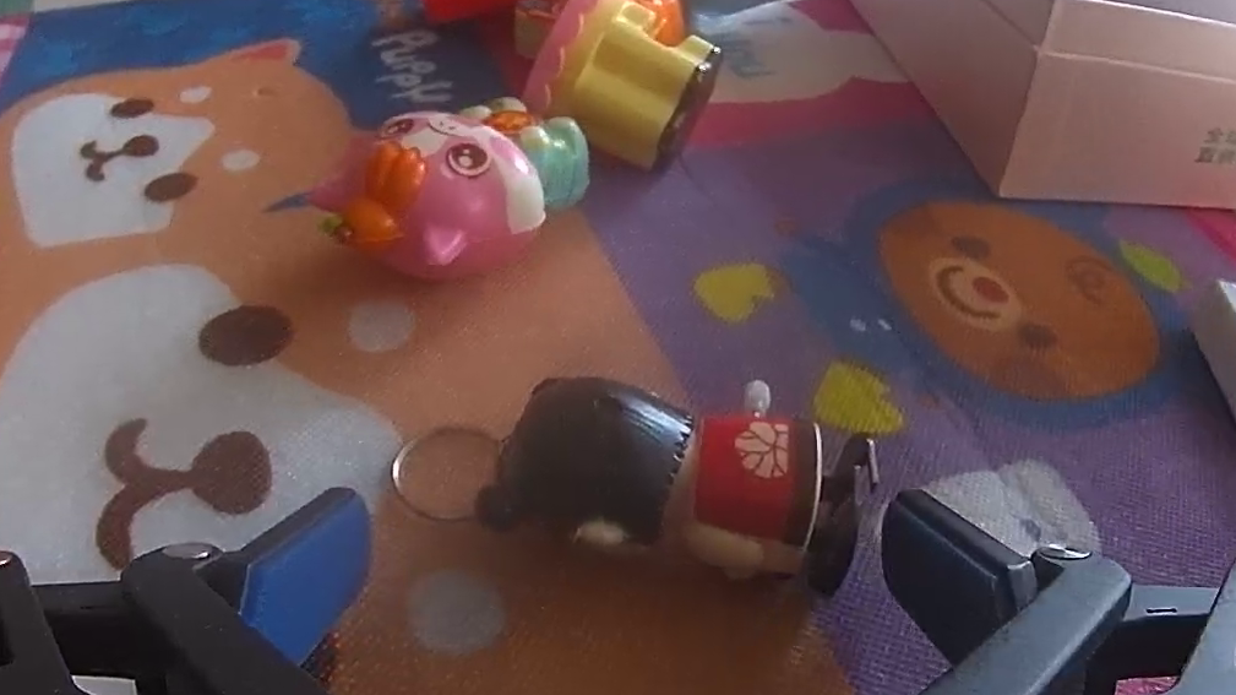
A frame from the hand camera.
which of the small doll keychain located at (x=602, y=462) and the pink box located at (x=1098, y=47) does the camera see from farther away pink box
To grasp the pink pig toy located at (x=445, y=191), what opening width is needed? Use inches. 1.5
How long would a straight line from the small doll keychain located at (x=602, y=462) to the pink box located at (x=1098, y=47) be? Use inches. 7.7
